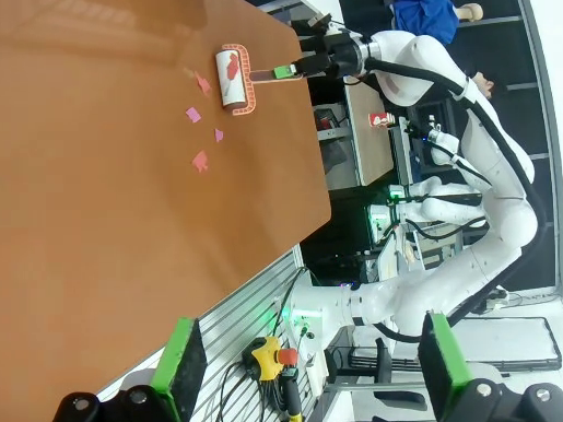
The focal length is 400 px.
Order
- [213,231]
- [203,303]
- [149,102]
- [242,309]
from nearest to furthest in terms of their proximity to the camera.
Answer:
[149,102] < [203,303] < [213,231] < [242,309]

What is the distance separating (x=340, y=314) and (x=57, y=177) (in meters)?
0.741

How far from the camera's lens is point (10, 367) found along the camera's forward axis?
27.5 cm

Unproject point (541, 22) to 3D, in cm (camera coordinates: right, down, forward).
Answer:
(190.8, -142.4, 225.9)

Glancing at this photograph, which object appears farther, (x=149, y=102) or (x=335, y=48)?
(x=335, y=48)

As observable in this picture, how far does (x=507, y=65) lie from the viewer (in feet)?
8.260

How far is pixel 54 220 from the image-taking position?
35.3 centimetres

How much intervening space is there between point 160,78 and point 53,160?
232 millimetres

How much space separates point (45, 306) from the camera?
327 millimetres

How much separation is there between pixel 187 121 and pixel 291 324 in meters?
0.567

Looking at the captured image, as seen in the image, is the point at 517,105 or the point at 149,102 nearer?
the point at 149,102

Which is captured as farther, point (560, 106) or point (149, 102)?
point (560, 106)

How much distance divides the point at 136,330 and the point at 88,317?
0.073 m

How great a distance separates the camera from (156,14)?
0.537 m

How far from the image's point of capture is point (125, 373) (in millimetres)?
399

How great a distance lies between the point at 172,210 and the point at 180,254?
0.061m

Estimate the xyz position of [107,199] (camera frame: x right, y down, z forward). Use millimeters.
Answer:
(-200, -13, 426)

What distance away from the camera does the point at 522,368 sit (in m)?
2.240

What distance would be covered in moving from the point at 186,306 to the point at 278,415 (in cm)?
45.9

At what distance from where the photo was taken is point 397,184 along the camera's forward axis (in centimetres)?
223.1

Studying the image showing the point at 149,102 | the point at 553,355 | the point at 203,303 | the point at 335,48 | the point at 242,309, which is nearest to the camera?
the point at 149,102

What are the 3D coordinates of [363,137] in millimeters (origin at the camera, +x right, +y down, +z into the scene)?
(350, -319, 1661)

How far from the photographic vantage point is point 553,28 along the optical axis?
223.8cm
